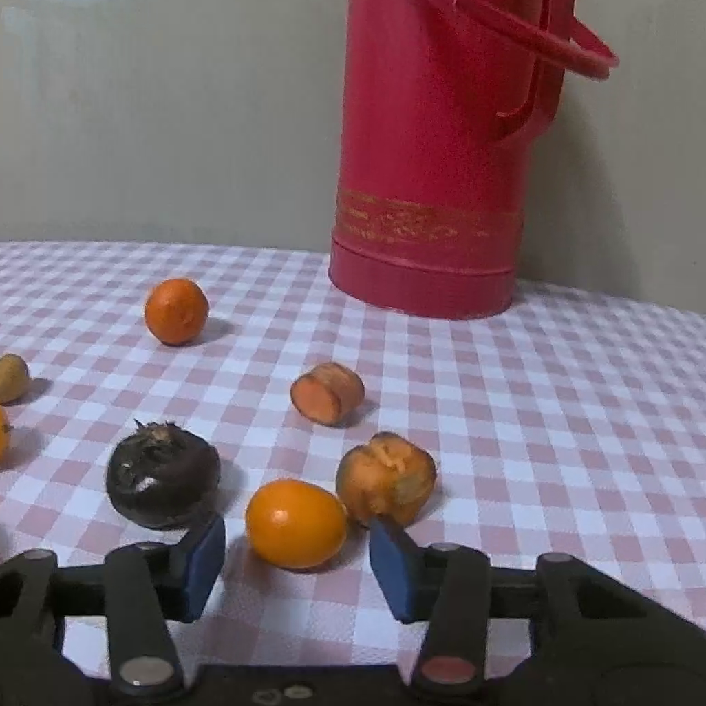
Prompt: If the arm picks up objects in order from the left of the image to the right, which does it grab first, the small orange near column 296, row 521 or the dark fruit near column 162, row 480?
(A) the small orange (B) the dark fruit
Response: B

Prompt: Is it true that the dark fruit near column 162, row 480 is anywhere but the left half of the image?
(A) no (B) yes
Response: A

